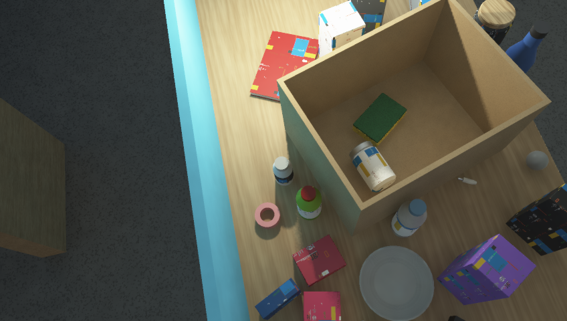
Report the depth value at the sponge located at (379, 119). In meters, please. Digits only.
0.977
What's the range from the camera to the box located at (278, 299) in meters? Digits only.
0.807
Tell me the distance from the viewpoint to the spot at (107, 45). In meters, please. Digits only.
1.970
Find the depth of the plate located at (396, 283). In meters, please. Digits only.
0.869
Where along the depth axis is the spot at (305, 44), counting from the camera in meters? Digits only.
1.092
